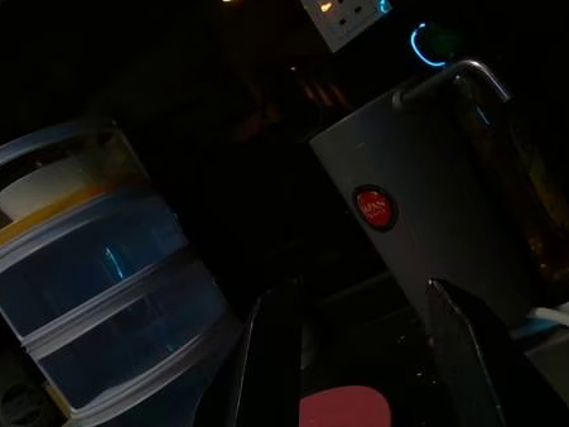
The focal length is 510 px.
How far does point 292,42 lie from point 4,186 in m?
0.36

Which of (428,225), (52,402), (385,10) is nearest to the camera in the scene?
(428,225)

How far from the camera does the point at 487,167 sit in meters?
0.44

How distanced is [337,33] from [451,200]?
0.24 m

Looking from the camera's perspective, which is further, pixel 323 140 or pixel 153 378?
pixel 153 378

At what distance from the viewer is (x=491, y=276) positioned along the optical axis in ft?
1.42

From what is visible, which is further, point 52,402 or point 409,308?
point 52,402

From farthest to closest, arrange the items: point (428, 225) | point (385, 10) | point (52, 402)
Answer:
point (52, 402), point (385, 10), point (428, 225)

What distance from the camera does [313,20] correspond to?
0.55 metres

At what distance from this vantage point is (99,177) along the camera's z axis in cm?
61.9

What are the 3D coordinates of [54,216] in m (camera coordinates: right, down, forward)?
(-0.251, 0.003, 0.576)

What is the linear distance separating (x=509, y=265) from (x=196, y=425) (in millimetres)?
423

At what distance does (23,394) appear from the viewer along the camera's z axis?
74.6 centimetres

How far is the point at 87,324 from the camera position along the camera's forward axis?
56.2cm

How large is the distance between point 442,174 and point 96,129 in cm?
41.6

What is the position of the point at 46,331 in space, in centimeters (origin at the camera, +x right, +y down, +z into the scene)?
(-26.0, 12.9, 57.5)

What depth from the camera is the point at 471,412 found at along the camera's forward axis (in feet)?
0.25

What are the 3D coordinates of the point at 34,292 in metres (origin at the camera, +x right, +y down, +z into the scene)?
(-0.277, 0.087, 0.585)

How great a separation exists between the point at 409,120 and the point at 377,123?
1.03 inches

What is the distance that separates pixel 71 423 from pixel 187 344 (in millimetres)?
269

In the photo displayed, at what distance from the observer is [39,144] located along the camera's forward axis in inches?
22.66

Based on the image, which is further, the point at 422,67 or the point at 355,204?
the point at 422,67

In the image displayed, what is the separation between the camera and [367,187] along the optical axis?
433 mm
